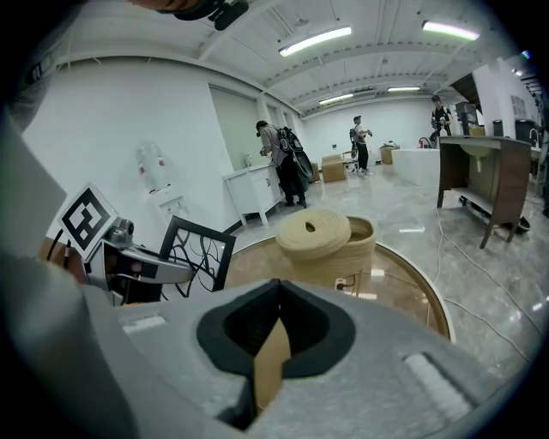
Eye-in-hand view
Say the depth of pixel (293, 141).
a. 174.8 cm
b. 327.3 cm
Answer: a
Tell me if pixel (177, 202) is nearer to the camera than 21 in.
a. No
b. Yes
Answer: a
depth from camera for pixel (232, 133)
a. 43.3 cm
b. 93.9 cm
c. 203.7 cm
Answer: c
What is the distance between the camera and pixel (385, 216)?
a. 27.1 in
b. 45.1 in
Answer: b
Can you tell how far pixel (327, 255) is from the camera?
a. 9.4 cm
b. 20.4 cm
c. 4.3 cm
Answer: b
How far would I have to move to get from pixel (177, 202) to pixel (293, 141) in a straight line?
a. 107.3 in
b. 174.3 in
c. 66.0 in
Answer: c
